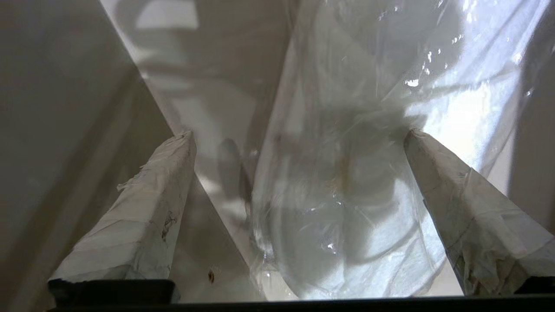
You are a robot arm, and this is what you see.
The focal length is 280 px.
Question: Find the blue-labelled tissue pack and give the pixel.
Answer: I can't find the blue-labelled tissue pack in this picture.

